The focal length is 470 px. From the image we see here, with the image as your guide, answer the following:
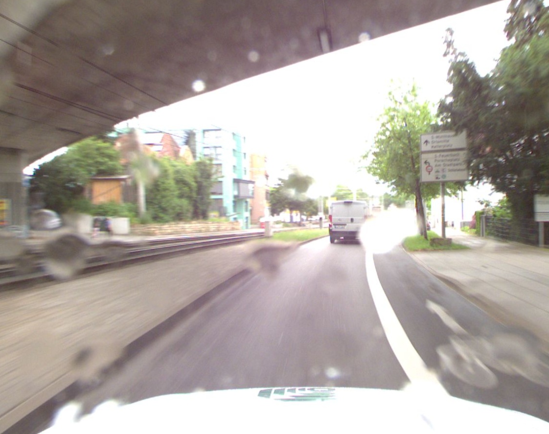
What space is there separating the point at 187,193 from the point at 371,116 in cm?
3548

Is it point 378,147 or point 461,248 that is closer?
point 461,248

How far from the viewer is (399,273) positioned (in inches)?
453

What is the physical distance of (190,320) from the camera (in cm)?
668

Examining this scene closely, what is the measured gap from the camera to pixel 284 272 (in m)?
11.8

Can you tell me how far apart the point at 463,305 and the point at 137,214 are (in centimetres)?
4514

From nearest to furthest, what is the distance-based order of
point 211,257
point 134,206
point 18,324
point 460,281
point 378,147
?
point 18,324, point 460,281, point 211,257, point 378,147, point 134,206

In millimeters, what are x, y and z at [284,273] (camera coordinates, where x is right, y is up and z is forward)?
(274, -1354, 11660)

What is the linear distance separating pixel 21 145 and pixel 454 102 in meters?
28.2

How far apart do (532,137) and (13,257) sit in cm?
2054

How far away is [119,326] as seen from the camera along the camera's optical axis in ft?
19.4

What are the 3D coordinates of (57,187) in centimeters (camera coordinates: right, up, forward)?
(-2259, 312, 5056)

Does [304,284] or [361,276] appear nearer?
[304,284]

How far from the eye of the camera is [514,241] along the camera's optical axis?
21.3m

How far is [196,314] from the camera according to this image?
712cm

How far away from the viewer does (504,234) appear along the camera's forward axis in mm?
23224

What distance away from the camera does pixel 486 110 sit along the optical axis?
56.2 feet

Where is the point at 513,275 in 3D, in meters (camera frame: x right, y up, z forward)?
(5.00, -1.21, 9.76)

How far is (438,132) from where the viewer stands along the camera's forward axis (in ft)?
65.3

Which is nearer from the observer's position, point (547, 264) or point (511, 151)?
point (547, 264)

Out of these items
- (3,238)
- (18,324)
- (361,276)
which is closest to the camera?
(18,324)

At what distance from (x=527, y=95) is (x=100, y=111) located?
17.7 meters

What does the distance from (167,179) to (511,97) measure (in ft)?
128
